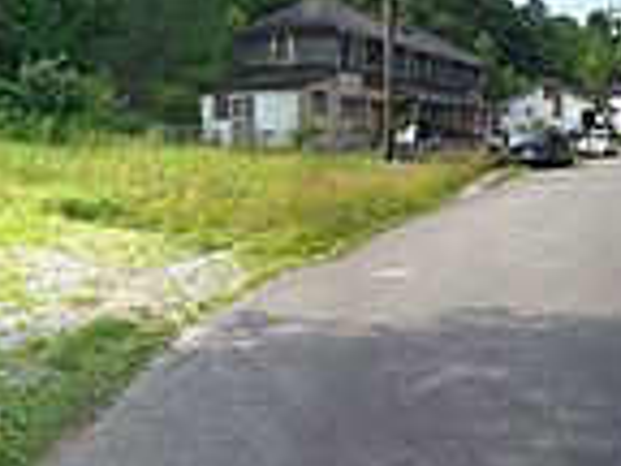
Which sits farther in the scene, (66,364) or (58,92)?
(58,92)

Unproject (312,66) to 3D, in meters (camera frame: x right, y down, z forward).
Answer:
(0.09, -5.49, 54.38)

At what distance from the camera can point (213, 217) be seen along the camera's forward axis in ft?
59.0

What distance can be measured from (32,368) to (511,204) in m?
15.3

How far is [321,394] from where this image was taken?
7.30 m

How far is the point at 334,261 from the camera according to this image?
14.2 m

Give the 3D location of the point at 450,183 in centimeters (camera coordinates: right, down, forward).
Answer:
(233, -83, 2741)

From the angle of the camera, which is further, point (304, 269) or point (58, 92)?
point (58, 92)

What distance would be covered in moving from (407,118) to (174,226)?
4155cm

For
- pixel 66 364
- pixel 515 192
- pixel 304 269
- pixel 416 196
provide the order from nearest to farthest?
1. pixel 66 364
2. pixel 304 269
3. pixel 416 196
4. pixel 515 192

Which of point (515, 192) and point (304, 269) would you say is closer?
point (304, 269)

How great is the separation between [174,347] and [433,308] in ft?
7.16

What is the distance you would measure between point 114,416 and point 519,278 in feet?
19.5

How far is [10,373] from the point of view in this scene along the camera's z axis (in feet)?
26.1

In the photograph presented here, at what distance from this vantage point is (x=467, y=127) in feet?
233

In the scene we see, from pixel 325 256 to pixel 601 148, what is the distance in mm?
50411

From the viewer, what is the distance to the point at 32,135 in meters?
37.6

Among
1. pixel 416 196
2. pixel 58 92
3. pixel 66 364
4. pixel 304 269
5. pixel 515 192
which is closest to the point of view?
pixel 66 364

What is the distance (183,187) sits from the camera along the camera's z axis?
21177 millimetres

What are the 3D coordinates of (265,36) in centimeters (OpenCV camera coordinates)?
(-150, -662, 5549)

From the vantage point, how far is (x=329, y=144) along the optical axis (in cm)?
4597

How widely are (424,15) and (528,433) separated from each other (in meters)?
72.0

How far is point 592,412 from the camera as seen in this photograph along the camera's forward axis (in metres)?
6.66
